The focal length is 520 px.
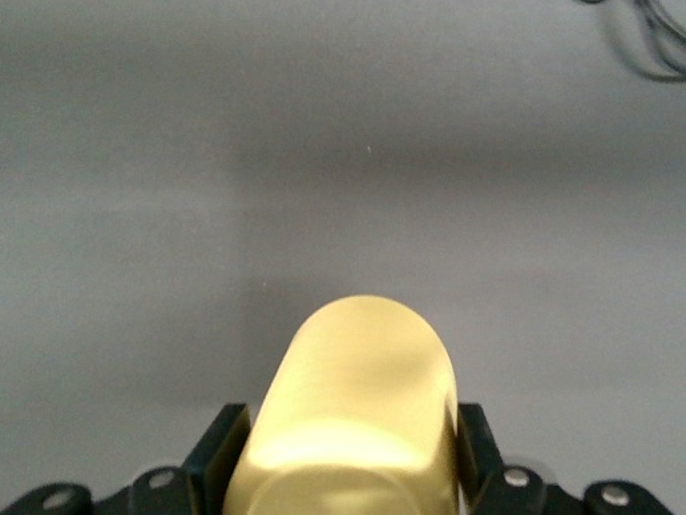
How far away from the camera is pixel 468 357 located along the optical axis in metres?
0.358

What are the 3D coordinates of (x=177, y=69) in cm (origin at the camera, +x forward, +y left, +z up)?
(32.4, 10.2, 11.7)

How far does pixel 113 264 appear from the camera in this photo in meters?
0.349

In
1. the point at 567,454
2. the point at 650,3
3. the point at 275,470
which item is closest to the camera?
the point at 275,470

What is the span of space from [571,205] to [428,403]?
246mm

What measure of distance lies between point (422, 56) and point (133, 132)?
188mm

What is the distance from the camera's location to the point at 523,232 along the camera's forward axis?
34.0 centimetres

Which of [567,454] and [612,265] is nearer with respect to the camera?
[612,265]

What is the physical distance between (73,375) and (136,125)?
0.177 m

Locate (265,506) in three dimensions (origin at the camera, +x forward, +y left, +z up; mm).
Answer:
(120, 18, -57)

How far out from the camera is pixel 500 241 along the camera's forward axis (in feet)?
1.119

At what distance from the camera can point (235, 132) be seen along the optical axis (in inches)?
13.01

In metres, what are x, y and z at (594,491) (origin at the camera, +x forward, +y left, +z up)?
(0.103, -0.052, -0.049)

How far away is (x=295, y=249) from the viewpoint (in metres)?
0.344

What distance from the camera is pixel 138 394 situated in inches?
14.46

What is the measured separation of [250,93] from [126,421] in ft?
0.793

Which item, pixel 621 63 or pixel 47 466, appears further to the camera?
pixel 47 466

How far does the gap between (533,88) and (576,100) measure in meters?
0.029

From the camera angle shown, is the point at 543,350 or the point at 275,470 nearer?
the point at 275,470

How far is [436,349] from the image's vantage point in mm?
177

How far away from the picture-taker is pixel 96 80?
32.6cm

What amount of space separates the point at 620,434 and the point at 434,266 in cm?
19.2

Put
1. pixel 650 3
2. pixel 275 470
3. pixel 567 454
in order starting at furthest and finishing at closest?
pixel 567 454, pixel 650 3, pixel 275 470
